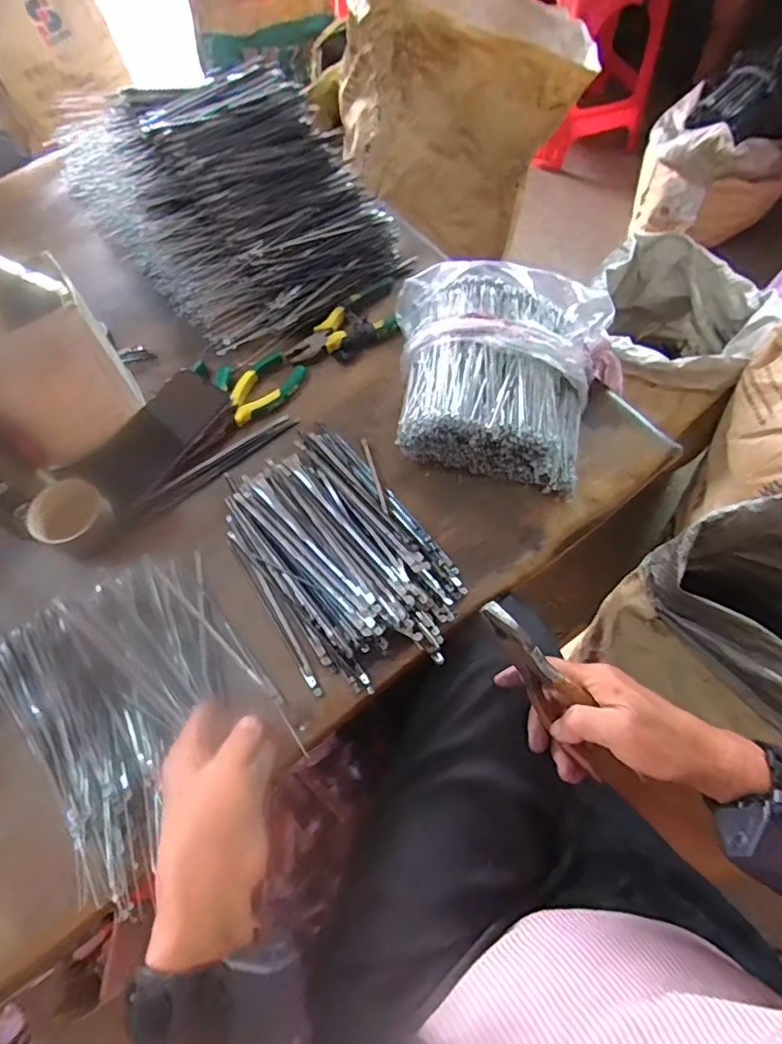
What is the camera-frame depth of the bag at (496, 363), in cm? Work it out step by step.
Edges: (509, 262), (509, 480)
True size parallel to the image plane ~ 21.4 cm
Apparent size = 480 - 262 = 218 px
Focal length ~ 550 px
Distance from the camera = focal length * true size / apparent size = 550 * 21.4 / 218 = 54.0 cm
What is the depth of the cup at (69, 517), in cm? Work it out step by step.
Edges: (29, 503), (104, 540)
True size parallel to the image plane ~ 7.7 cm
Apparent size = sqrt((104 - 29)**2 + (540 - 503)**2) = 84 px
Distance from the camera = focal length * true size / apparent size = 550 * 7.7 / 84 = 50.4 cm
